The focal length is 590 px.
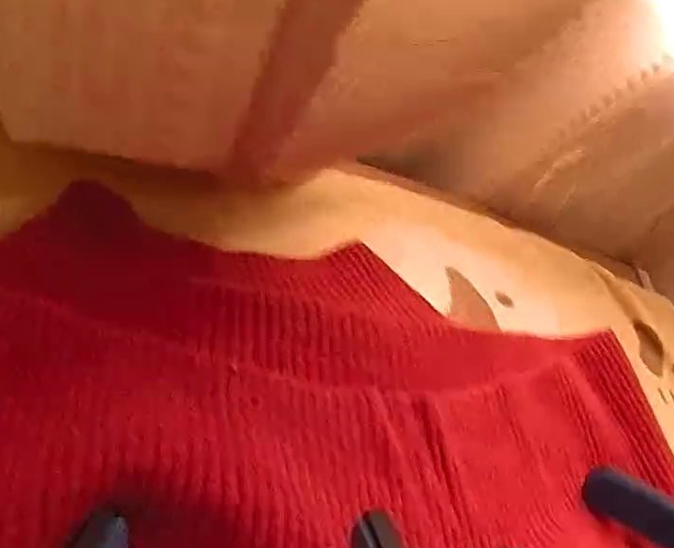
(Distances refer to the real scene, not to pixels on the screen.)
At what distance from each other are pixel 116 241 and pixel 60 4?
76mm

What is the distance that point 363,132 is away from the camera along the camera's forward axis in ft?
0.565

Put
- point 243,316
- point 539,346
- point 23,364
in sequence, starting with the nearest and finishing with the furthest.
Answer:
point 23,364 → point 243,316 → point 539,346

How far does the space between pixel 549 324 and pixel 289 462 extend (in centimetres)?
20.1

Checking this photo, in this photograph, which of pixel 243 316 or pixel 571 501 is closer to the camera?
pixel 243 316

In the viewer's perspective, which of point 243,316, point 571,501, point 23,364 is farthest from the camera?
point 571,501

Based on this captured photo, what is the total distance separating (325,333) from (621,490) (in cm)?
13.9

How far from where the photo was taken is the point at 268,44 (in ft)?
0.414

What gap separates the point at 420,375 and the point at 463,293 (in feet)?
0.262

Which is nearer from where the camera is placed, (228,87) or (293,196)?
(228,87)

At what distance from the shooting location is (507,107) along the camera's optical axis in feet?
0.979

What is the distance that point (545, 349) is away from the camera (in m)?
0.257

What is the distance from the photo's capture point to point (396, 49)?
0.462 feet

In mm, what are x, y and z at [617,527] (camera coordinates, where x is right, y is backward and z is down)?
(125, -215, 101)

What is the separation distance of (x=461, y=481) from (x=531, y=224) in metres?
0.227

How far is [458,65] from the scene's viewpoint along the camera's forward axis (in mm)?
157

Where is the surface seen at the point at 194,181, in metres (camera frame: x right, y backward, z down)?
(-0.050, -0.204, -0.034)

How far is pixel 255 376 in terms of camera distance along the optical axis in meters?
0.164

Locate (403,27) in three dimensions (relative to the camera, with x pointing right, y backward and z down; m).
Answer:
(0.018, -0.134, -0.060)

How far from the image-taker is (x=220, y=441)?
0.472 ft

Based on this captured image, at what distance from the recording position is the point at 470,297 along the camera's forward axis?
27.3 centimetres

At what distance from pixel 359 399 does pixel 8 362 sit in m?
0.105

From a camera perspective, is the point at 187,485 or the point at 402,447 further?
the point at 402,447
